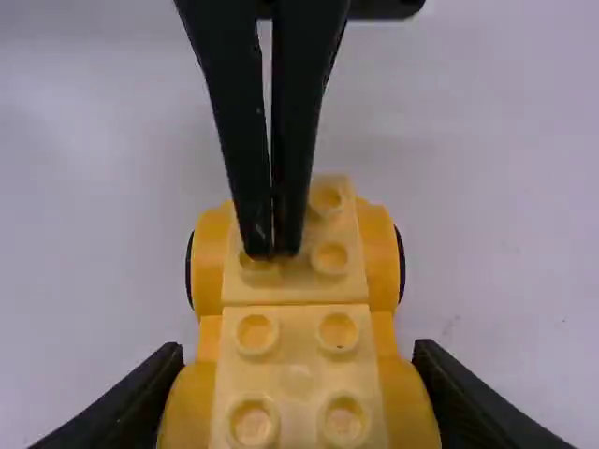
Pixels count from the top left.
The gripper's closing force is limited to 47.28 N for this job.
1. The spot at pixel <497, 152> or the point @ <295, 327>, farther from camera?
The spot at pixel <497, 152>
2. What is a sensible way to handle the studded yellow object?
Hold it gently but firmly by its sides, so that its parts don't come apart.
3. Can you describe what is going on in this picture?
A yellow-orange toy-like object with round studs on top sits in the lower middle of the view, over a plain pale surface. Two dark prongs reach down from the top to its studded part, and more dark parts come in from the lower corners.
4. What's the z-distance of the spot at pixel <462, 219> from the camera?
145 millimeters
5. The spot at pixel <149, 210> — depth?
149 millimeters
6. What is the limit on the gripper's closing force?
The closing force is limited to 47.28 N.
7. Compute the depth of the spot at pixel <106, 271> in camera coordinates.
132 millimeters
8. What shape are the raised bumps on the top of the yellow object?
They are round, like short cylinders.
